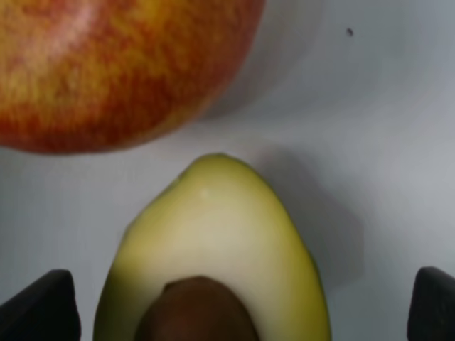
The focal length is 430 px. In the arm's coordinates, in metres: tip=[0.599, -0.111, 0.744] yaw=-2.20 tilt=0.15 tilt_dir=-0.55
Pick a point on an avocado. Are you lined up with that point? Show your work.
Avocado: pixel (214, 242)
Where the gripper would land: (242, 283)
Gap right in the image ≈ -0.007 m
Gap up in the image ≈ 0.013 m
Image right, in the arm's axes = (cos(yaw), sin(yaw)) = (cos(-2.20), sin(-2.20)) = (-0.589, -0.808)
Image up, in the arm's axes = (-sin(yaw), cos(yaw)) = (0.808, -0.589)
Move = gap right × image right + gap up × image up = -0.007 × (-0.589, -0.808) + 0.013 × (0.808, -0.589) = (0.015, -0.002) m
Target = tip + move = (0.599, -0.111) + (0.015, -0.002) = (0.614, -0.113) m
Distance to move = √(0.015² + (-0.002)²) = 0.015 m
Lined up (within 0.02 m)? 0.015 < 0.02, so yes
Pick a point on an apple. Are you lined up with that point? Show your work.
Apple: pixel (107, 64)
Where the gripper would land: (242, 283)
Gap right in the image ≈ -0.022 m
Gap up in the image ≈ 0.059 m
Image right, in the arm's axes = (cos(yaw), sin(yaw)) = (cos(-2.20), sin(-2.20)) = (-0.589, -0.808)
Image up, in the arm's axes = (-sin(yaw), cos(yaw)) = (0.808, -0.589)
Move = gap right × image right + gap up × image up = -0.022 × (-0.589, -0.808) + 0.059 × (0.808, -0.589) = (0.061, -0.017) m
Target = tip + move = (0.599, -0.111) + (0.061, -0.017) = (0.660, -0.128) m
Distance to move = √(0.061² + (-0.017)²) = 0.063 m
Lined up (within 0.02 m)? 0.063 ≥ 0.02, so no
